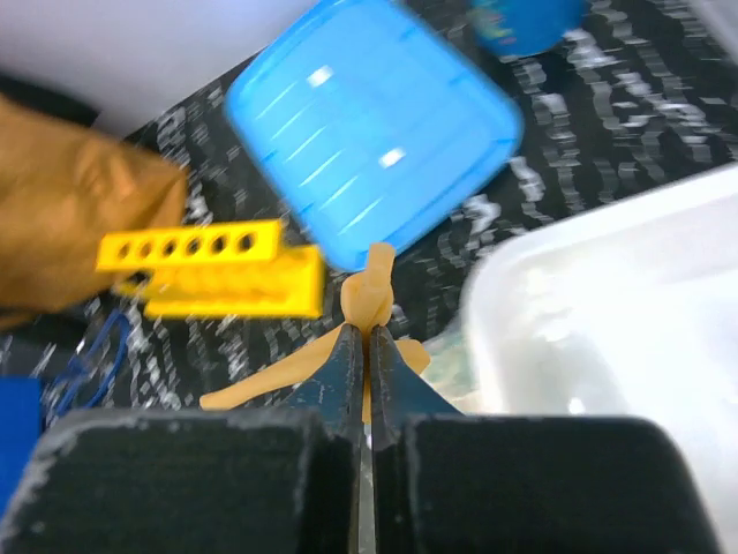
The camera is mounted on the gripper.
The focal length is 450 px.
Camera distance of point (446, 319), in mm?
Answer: 435 millimetres or so.
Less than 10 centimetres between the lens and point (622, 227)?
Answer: No
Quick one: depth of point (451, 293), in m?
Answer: Roughly 0.440 metres.
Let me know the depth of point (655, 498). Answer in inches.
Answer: 1.2 inches.
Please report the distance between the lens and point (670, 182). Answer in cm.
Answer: Maybe 39.4 centimetres.
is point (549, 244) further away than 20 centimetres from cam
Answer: Yes
